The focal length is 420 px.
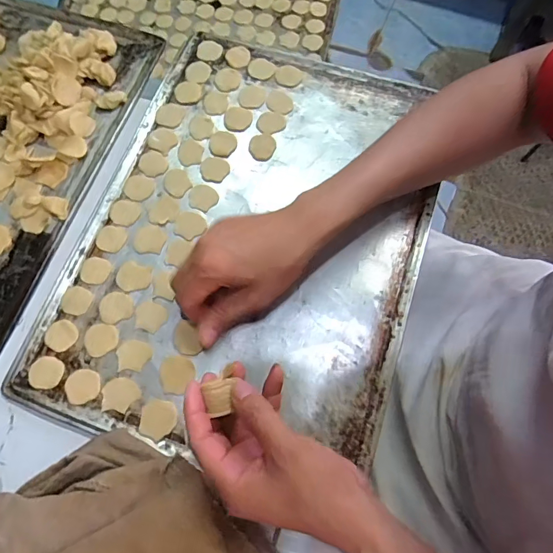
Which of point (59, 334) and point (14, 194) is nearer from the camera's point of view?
point (59, 334)

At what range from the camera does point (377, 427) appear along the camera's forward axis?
1.218ft

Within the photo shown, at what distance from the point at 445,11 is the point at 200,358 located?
1816 millimetres

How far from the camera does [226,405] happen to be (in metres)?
0.328

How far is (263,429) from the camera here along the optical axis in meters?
0.297

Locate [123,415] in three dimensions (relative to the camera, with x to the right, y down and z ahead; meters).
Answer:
(-0.139, 0.126, 0.377)

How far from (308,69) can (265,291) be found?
0.983ft

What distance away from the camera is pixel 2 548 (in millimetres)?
316

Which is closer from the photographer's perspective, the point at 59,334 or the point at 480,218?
the point at 59,334

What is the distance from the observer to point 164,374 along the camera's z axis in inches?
15.31

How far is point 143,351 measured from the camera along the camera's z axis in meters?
0.395

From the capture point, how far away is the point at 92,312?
1.331 feet

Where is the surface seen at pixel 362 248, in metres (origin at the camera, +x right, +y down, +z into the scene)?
(0.086, -0.028, 0.427)

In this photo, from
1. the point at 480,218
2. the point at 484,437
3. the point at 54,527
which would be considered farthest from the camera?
the point at 480,218

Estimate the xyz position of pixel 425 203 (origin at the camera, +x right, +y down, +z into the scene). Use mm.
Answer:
(154, -76, 441)

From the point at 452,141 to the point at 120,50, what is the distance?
411mm

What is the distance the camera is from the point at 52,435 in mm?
377

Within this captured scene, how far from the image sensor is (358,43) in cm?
168.7

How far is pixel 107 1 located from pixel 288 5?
0.328m

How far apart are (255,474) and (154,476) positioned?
10.2cm

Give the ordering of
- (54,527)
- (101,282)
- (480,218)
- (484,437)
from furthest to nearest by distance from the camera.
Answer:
(480,218) > (101,282) > (484,437) > (54,527)

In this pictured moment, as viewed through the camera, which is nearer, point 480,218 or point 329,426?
point 329,426

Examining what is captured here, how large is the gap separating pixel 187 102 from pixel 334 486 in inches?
16.45
